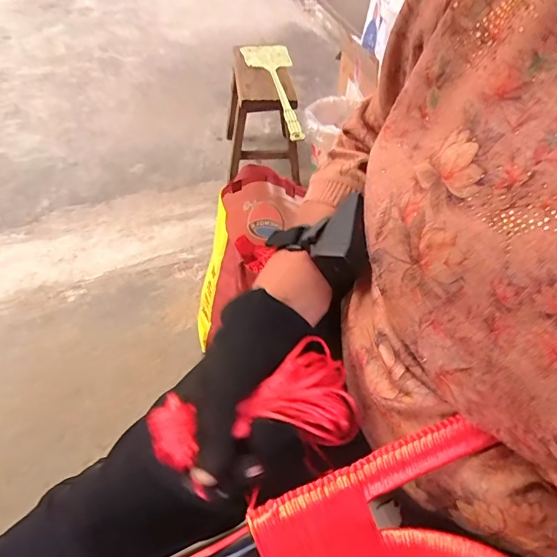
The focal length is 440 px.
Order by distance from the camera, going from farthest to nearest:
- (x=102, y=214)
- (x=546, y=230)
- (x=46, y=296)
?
1. (x=102, y=214)
2. (x=46, y=296)
3. (x=546, y=230)

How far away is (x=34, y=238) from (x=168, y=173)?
1.373 feet

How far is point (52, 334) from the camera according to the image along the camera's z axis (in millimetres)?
936

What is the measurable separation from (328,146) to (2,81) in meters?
1.311

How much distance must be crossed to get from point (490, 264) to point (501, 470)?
0.449 feet

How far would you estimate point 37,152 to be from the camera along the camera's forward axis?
4.474 feet

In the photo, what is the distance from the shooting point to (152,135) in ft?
4.833

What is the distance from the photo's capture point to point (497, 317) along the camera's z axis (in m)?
0.207

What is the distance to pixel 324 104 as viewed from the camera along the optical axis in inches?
45.86

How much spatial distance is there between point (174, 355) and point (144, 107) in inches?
39.59

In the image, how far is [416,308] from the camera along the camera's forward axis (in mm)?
242

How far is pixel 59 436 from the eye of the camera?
806mm

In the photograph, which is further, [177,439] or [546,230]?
[177,439]

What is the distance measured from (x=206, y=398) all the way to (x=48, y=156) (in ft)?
4.427

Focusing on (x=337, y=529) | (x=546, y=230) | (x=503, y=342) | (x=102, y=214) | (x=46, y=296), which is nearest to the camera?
(x=546, y=230)

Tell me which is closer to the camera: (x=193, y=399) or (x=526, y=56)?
(x=526, y=56)

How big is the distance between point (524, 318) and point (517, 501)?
0.129 meters

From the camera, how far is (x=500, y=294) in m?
0.201

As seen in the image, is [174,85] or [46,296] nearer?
[46,296]

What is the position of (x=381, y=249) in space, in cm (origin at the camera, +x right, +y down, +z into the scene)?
(6.1, -1.7, 25.7)

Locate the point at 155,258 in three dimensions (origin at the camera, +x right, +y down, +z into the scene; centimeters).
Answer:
(-30.7, -5.0, 108.5)

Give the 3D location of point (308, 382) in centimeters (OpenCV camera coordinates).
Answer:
(2.0, 7.0, 29.3)

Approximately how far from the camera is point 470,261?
20.7cm
